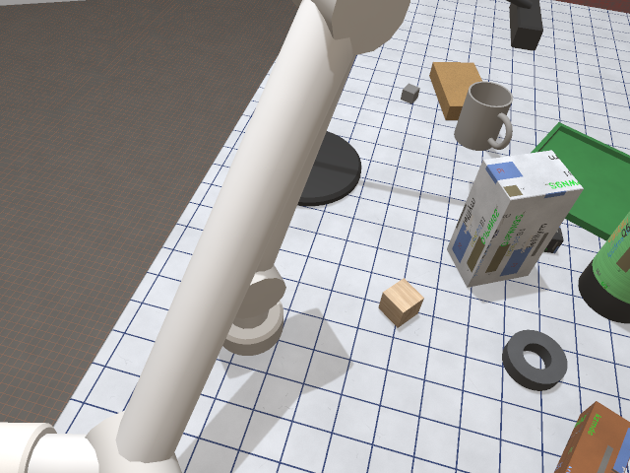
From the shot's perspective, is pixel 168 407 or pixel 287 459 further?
pixel 287 459

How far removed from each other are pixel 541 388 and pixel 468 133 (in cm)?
42.0

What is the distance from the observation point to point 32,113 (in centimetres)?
188.9

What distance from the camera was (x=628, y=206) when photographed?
770 millimetres

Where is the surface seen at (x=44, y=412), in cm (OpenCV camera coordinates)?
(-63.0, 41.0, 119.4)

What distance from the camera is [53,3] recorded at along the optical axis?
242.1 cm

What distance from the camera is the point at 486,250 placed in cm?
60.1

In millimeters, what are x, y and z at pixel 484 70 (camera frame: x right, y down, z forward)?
(331, -323, 998)

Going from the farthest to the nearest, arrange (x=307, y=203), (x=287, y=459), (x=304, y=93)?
(x=307, y=203), (x=287, y=459), (x=304, y=93)

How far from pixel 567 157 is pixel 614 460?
0.504 m

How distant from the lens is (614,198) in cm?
78.0

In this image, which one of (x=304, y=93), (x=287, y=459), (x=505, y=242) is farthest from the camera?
(x=505, y=242)

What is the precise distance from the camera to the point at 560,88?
3.191 feet

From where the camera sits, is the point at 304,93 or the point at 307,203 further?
the point at 307,203

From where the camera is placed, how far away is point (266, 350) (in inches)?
22.83

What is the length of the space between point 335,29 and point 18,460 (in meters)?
0.371

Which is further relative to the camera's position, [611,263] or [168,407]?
[611,263]

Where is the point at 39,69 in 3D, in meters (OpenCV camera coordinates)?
(-1.113, -0.675, 2.072)

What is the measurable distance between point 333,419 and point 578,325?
330 millimetres

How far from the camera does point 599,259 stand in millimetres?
626

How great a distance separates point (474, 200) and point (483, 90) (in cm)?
30.5

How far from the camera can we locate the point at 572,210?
758mm

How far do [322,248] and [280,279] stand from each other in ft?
0.633
